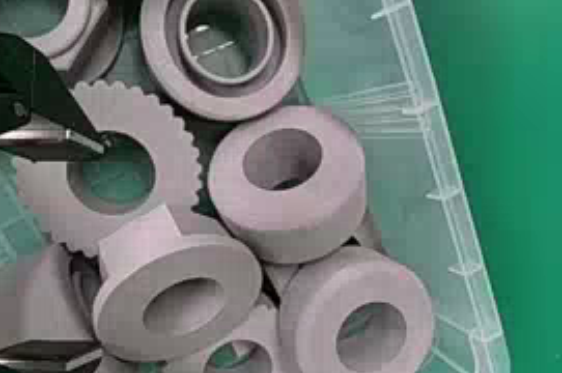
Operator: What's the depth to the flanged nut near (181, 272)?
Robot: Approximately 23.8 cm.
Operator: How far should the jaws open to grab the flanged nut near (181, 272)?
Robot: Approximately 8.6 cm.
